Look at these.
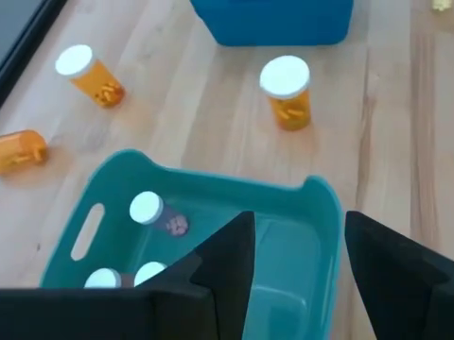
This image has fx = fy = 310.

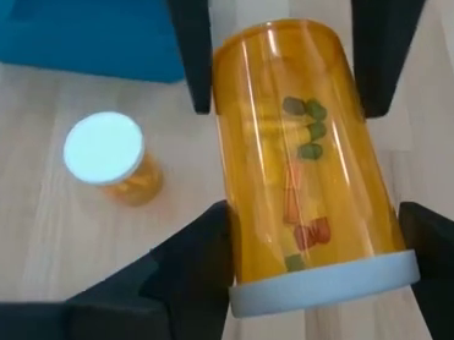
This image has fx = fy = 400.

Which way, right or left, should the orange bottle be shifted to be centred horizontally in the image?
Left

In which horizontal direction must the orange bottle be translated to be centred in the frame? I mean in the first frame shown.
Right

